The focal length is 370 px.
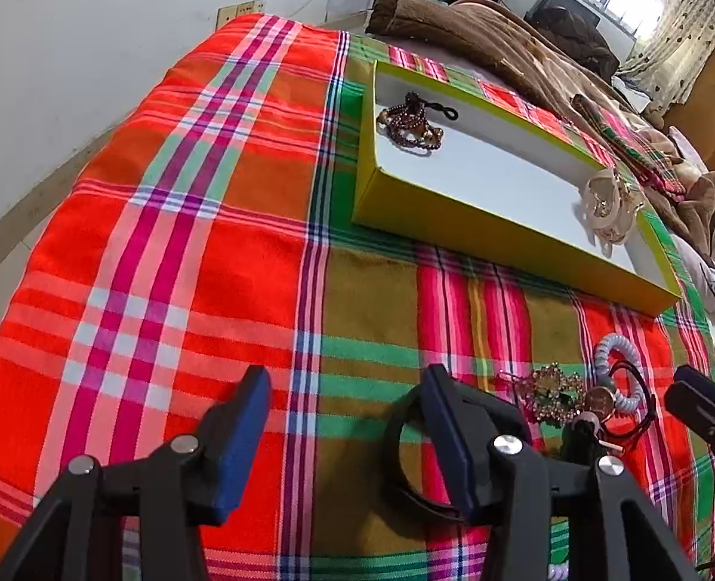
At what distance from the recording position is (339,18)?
1.540 metres

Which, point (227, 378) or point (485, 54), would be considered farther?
point (485, 54)

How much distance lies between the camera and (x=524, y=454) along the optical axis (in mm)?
72

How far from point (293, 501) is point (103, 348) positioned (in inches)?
3.33

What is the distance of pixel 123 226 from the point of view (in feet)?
0.434

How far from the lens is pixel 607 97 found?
1.278 meters

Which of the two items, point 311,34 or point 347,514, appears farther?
point 311,34

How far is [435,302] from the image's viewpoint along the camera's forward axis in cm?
16.7

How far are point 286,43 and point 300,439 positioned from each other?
12.31 inches

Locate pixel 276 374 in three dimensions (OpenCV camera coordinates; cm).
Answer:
(-2.9, 3.0, 12.7)

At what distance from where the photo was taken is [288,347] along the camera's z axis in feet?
0.439

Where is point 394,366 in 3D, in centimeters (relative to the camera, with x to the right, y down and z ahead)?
(1.5, 3.0, 14.5)

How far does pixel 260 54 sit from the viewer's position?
0.247 m

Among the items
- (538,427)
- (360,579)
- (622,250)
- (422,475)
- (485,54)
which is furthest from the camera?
(485,54)

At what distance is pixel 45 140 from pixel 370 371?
2.713 feet

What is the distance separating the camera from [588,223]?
0.866 ft

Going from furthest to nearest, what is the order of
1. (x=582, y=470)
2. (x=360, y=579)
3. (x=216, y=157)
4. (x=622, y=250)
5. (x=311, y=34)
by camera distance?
(x=311, y=34)
(x=622, y=250)
(x=216, y=157)
(x=360, y=579)
(x=582, y=470)

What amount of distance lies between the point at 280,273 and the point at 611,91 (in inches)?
77.28

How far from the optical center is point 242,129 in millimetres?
190

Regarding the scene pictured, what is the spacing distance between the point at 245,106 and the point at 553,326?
22.6cm

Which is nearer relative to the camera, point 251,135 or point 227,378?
point 227,378

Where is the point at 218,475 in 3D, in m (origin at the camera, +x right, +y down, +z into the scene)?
(-0.030, 0.041, 0.069)

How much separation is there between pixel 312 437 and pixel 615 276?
204 millimetres
